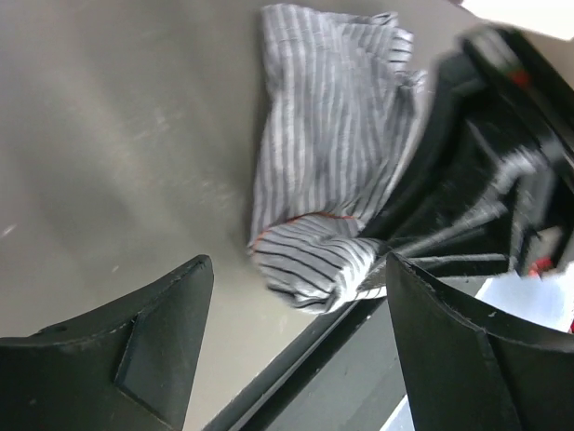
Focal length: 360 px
Input: Of the striped boxers at <332, 151> and the spot at <80, 53>, which sits deeper in the scene?
Output: The striped boxers at <332, 151> is the farther one.
Input: Quick one: the spot at <242, 365> or the spot at <453, 358>, which is farther out from the camera?
Output: The spot at <242, 365> is further away.
Input: How far apart are the spot at <242, 365> and the striped boxers at <332, 151> in real space, point to point (cm)?
Output: Just about 13.2 cm.
